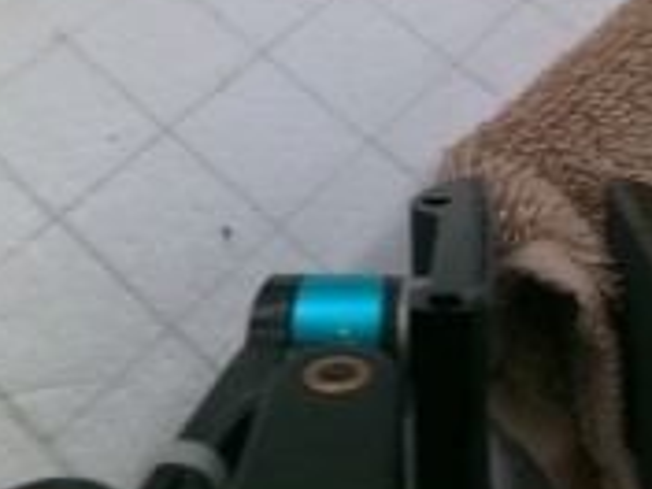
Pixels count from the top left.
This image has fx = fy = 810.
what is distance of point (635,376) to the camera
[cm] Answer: about 8.0 cm
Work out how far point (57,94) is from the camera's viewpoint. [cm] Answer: about 12.9 cm
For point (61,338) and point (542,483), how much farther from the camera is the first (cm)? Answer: about 2.2 cm
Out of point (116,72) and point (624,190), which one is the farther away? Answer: point (116,72)
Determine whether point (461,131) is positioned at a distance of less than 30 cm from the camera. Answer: yes
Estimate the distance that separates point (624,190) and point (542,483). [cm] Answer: about 3.6 cm
